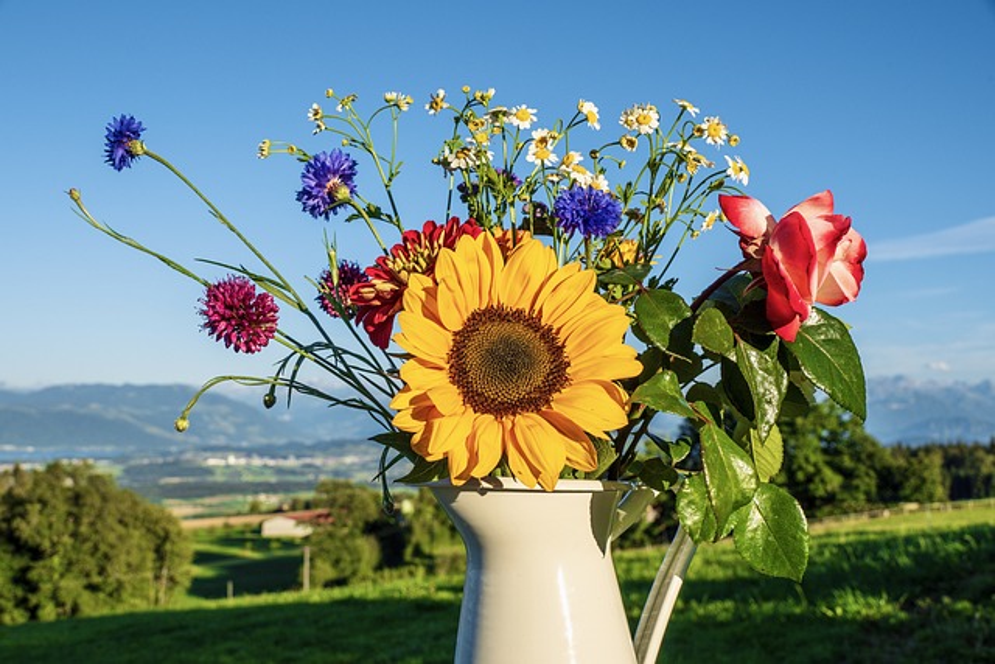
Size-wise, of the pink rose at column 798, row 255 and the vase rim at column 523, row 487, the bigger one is the vase rim.
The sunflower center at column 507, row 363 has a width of 2.6 inches.
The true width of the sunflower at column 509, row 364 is 5.6 inches.
